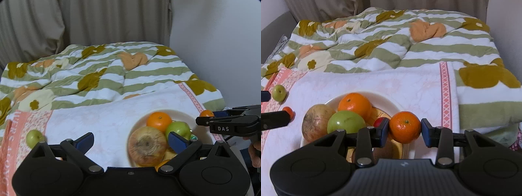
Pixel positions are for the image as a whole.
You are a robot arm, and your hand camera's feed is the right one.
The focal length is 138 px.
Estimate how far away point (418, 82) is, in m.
0.29
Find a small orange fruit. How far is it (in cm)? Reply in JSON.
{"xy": [289, 112], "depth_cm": 25.5}
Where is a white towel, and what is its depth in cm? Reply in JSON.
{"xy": [402, 84], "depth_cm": 29.0}
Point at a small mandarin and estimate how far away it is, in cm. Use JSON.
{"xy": [404, 127], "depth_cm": 12.8}
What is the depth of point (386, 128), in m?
0.13
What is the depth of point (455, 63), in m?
0.51
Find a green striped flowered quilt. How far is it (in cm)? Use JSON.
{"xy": [395, 45], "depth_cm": 66.1}
